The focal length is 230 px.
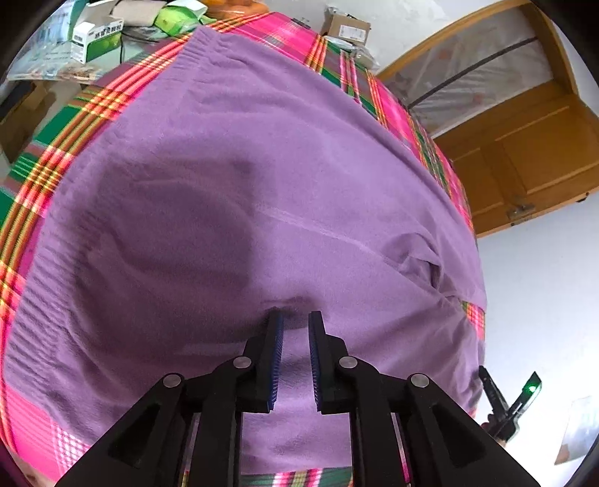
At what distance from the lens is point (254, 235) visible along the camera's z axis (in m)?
0.117

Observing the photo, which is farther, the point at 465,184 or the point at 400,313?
the point at 465,184

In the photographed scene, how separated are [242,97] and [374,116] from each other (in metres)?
0.248

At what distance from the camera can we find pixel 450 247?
28.0cm

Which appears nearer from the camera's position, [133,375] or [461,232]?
[133,375]

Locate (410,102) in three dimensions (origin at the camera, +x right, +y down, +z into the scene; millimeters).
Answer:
(838, -1159, 1289)

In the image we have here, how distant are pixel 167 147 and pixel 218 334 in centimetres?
10.1

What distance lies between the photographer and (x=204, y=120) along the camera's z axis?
0.115 metres

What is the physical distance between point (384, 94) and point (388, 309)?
0.472 m

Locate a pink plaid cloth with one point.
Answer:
(56, 150)

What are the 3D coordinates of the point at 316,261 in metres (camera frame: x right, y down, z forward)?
(0.011, 0.002, 0.136)

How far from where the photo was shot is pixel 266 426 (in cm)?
9.9

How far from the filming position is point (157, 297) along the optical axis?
0.087 m

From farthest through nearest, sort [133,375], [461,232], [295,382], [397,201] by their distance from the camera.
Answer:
[461,232]
[397,201]
[295,382]
[133,375]

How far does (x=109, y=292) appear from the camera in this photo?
7.4 centimetres

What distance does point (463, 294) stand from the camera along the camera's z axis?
0.294m

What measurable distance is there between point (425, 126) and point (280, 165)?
77.06 inches

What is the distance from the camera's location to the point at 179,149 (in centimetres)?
10.3
